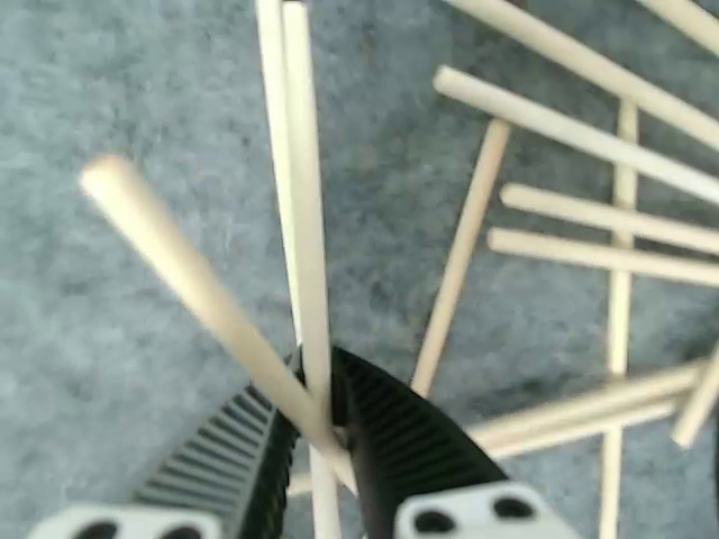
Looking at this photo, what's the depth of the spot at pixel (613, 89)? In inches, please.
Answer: 4.8 in
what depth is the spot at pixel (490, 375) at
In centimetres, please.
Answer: 15.8 cm
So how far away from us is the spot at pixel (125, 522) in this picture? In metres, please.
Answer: 0.072 m
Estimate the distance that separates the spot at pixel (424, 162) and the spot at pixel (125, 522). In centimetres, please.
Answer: 10.0 cm
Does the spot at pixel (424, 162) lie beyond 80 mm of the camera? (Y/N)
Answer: Y
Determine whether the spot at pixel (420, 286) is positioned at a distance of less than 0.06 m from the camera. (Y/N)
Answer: N
